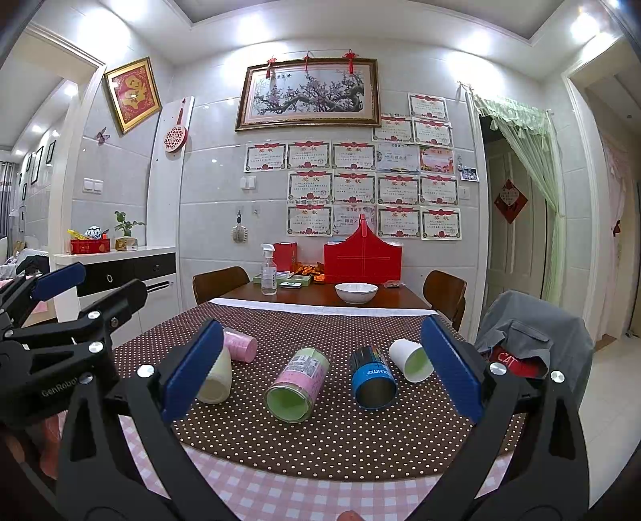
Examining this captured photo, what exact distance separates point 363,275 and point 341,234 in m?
0.315

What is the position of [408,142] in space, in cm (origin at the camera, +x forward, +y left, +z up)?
(139.7, -55.4, 66.8)

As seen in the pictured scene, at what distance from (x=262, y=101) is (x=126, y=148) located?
106.5 centimetres

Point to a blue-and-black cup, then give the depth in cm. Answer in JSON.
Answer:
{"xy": [373, 379], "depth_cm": 32.2}

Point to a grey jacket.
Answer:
(533,337)

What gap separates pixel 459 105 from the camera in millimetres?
1327

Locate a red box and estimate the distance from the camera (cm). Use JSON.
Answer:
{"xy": [363, 259], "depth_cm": 127.8}

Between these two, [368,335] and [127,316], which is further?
[368,335]

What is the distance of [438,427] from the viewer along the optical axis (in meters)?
0.254

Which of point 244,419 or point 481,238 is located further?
point 481,238

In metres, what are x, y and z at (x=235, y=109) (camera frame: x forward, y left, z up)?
(1.496, 0.610, 0.992)

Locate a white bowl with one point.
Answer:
(355,291)

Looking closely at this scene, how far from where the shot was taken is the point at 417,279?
1443mm

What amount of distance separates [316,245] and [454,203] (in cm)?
91.5

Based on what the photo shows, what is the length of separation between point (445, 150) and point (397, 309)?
1.147m

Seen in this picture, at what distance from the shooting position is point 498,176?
1925mm

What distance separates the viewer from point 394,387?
0.322 m

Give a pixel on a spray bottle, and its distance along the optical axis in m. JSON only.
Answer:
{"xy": [269, 271], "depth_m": 1.039}

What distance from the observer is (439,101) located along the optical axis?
4.407ft

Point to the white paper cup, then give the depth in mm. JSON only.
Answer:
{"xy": [411, 360], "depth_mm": 395}

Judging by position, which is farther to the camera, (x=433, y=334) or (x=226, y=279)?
(x=226, y=279)

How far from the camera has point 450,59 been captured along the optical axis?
1.293 m

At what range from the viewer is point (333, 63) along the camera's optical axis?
4.564 feet
